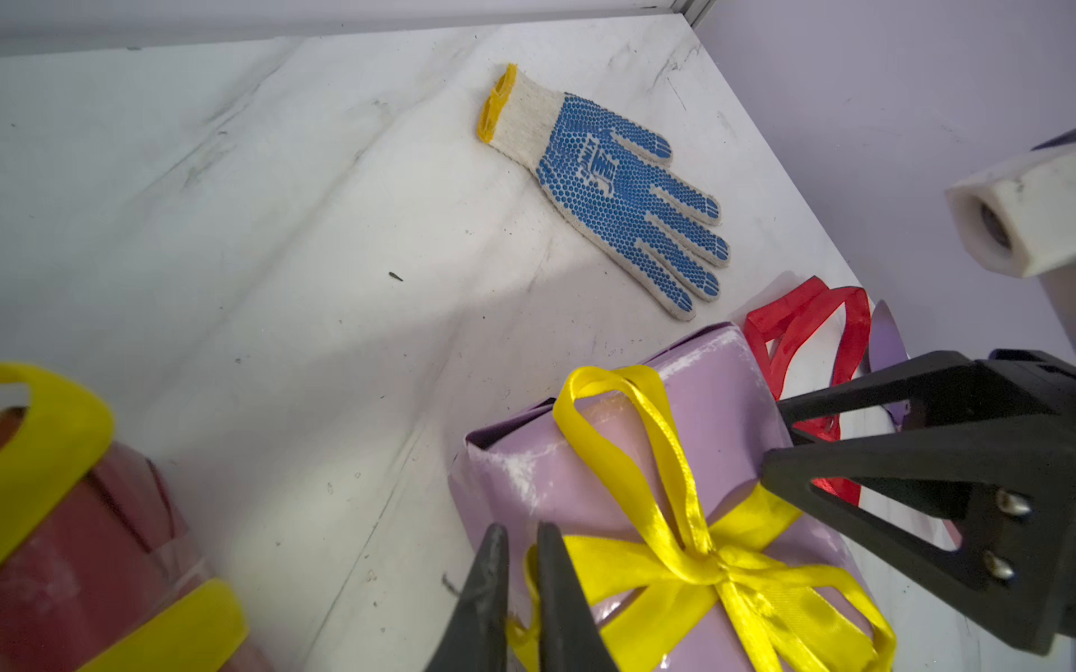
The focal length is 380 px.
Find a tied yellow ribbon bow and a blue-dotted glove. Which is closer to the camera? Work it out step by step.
Tied yellow ribbon bow: at (699, 559), depth ≈ 12.4 cm
Blue-dotted glove: at (622, 187), depth ≈ 28.9 cm
Depths: 12.4 < 28.9
Closer: tied yellow ribbon bow
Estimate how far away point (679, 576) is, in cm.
11.8
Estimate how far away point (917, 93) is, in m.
0.374
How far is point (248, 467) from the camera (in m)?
0.151
